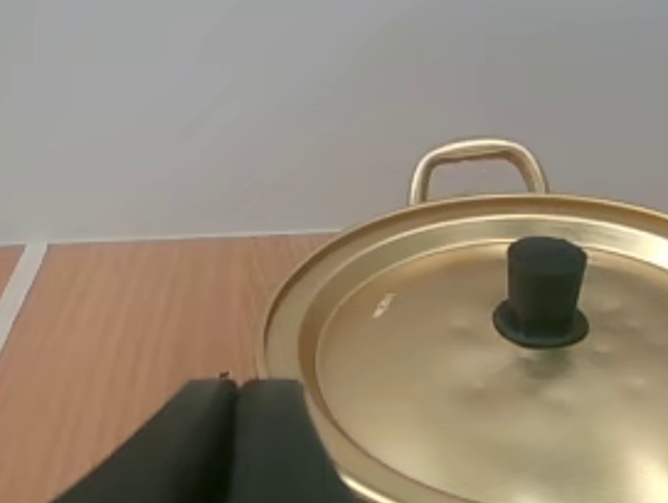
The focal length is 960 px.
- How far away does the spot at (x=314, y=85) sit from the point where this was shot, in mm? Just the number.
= 454
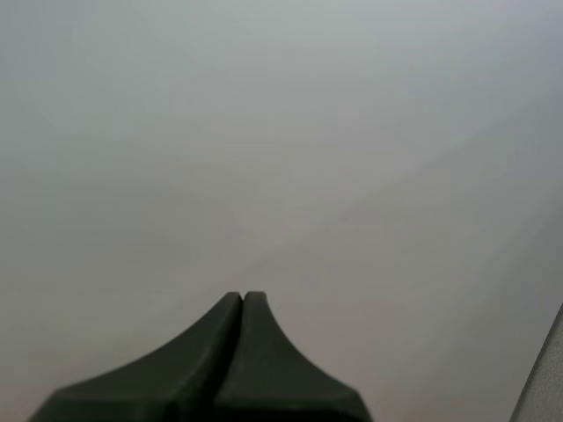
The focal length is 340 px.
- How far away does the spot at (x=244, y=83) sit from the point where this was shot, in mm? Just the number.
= 324
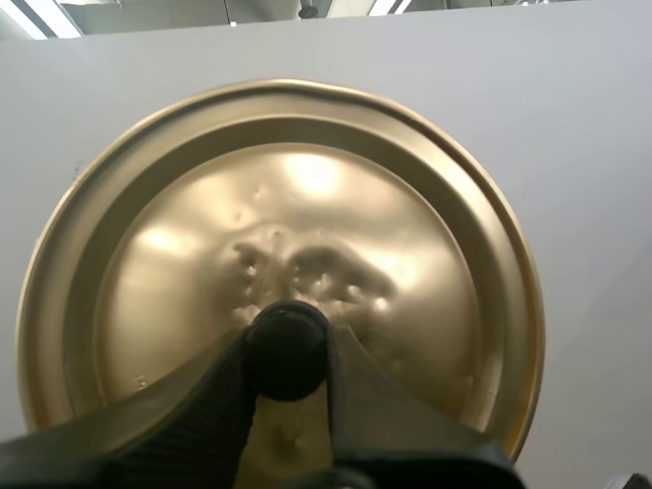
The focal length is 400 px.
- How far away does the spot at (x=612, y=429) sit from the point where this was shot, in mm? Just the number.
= 511
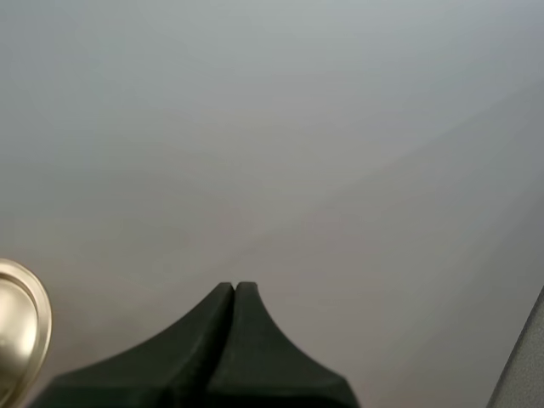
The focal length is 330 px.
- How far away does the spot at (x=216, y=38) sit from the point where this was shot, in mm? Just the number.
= 310
